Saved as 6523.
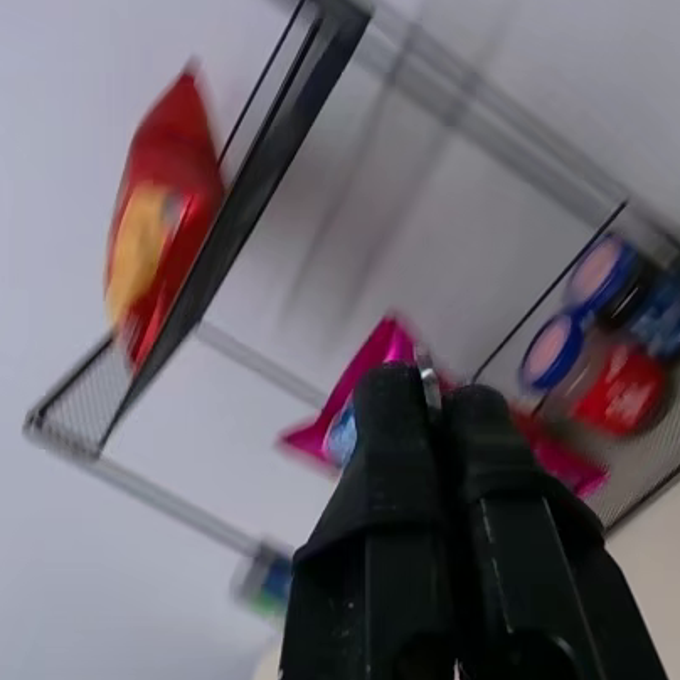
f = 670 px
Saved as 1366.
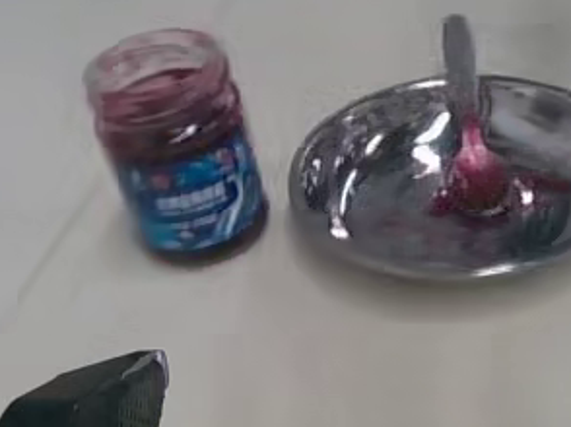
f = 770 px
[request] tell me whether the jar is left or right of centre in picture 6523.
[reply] right
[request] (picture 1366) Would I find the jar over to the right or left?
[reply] left
